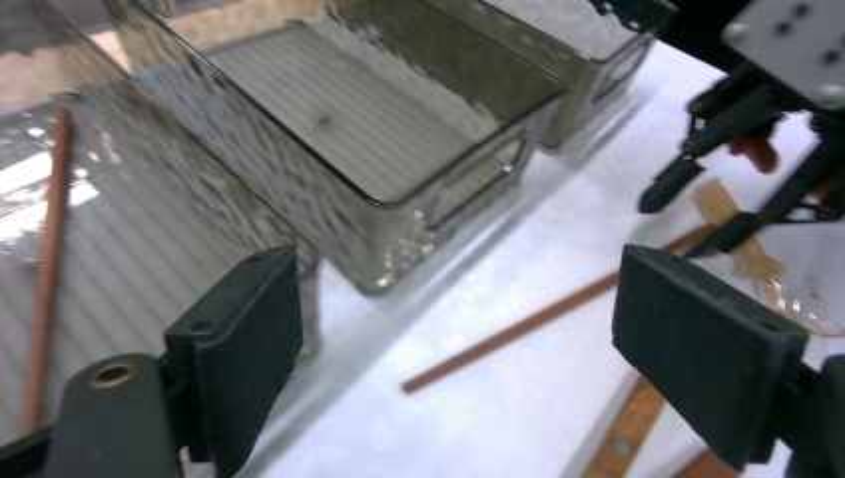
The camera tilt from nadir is 38 degrees.
